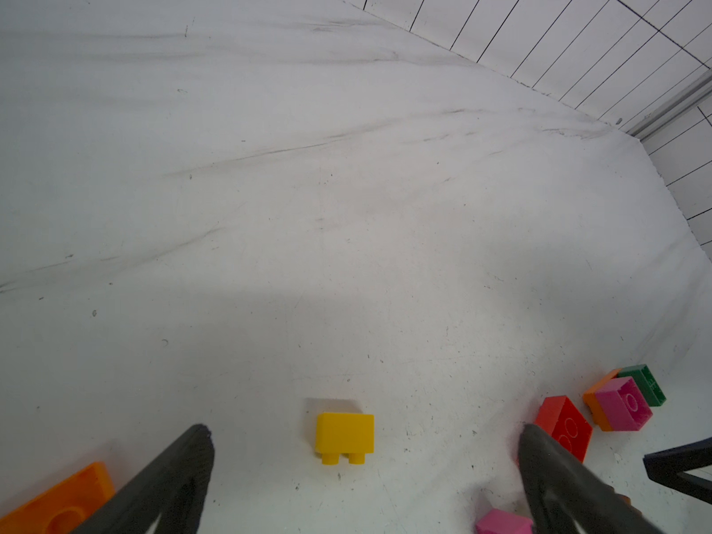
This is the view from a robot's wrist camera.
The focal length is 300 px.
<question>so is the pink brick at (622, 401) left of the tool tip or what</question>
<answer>No.</answer>
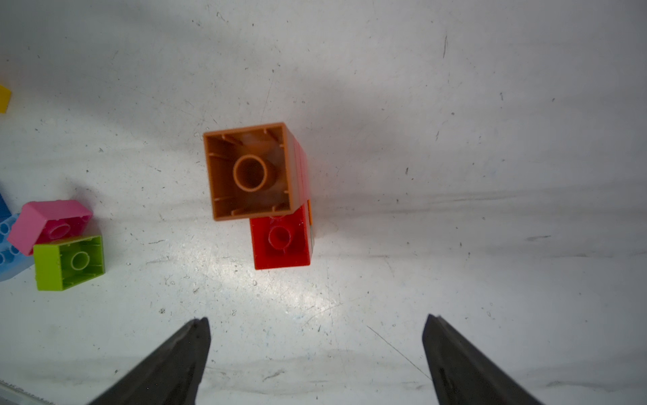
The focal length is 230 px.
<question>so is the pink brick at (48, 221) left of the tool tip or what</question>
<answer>Yes.</answer>
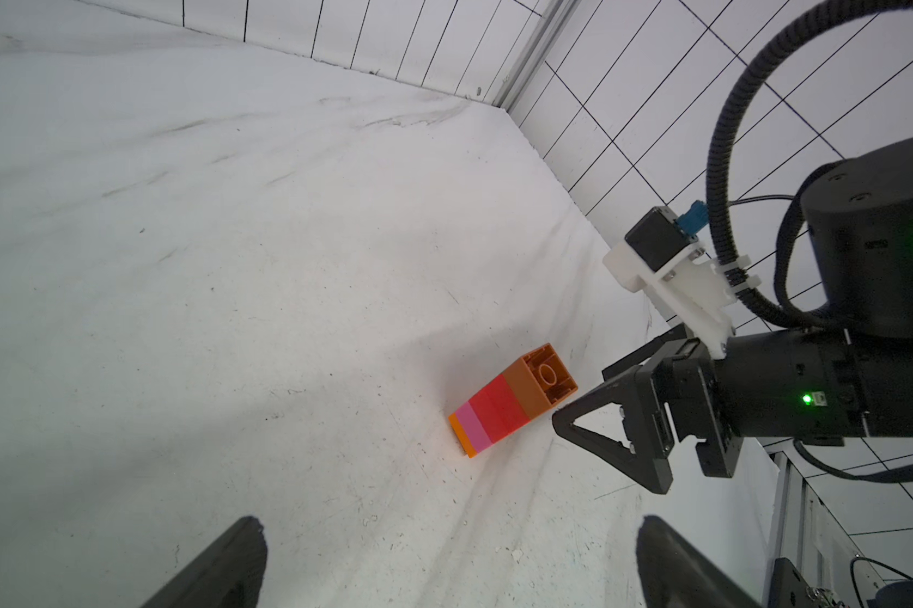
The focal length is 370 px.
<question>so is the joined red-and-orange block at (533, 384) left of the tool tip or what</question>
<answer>No.</answer>
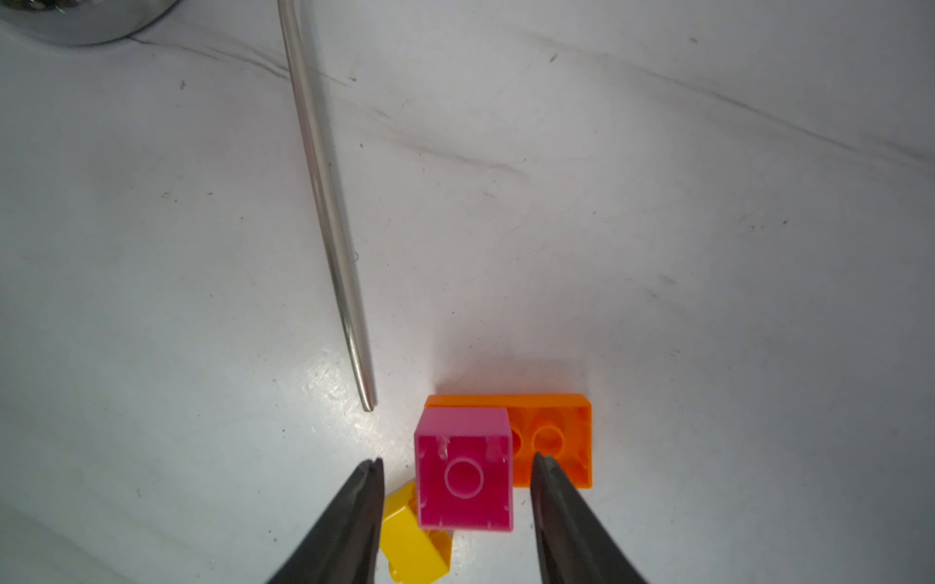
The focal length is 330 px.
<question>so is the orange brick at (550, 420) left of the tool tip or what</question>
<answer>No.</answer>
